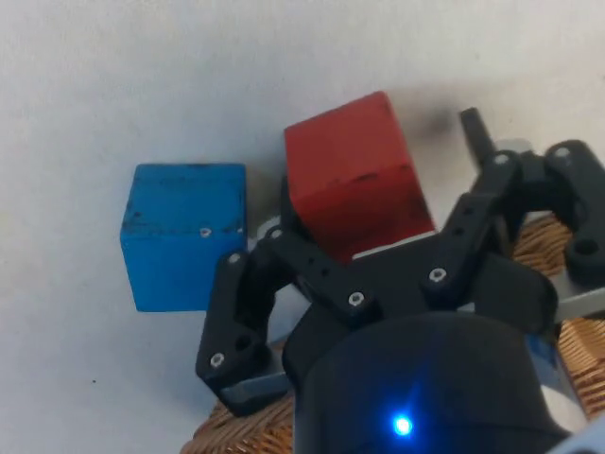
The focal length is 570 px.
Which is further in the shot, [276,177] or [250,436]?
[250,436]

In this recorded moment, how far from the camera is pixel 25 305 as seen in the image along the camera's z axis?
32.8 centimetres

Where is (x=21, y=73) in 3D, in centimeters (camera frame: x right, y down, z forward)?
(-11.3, -6.5, 23.2)

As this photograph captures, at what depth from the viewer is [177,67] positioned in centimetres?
23.4

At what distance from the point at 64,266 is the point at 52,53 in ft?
0.403

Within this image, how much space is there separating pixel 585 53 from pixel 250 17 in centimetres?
13.8

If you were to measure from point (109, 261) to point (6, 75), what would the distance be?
11.0 cm

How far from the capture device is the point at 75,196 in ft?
0.906

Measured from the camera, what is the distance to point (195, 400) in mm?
410

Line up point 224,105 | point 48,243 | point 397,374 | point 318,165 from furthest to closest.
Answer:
point 48,243 → point 224,105 → point 318,165 → point 397,374

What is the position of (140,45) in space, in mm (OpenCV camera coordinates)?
(-64, -75, 227)

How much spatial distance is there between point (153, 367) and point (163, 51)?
8.75 inches

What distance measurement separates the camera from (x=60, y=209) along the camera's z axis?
0.281 metres

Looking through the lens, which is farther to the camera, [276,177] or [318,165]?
[276,177]

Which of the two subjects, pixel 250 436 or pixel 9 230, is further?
pixel 250 436

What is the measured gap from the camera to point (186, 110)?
247mm

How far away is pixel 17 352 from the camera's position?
358 mm

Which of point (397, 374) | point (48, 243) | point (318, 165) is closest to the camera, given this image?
point (397, 374)

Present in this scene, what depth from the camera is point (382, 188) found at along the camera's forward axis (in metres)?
0.204

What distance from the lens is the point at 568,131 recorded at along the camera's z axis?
267 millimetres

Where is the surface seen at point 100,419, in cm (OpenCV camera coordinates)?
(-14.8, 13.2, 42.0)

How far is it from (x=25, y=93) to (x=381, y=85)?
0.147 metres

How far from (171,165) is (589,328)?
274 millimetres
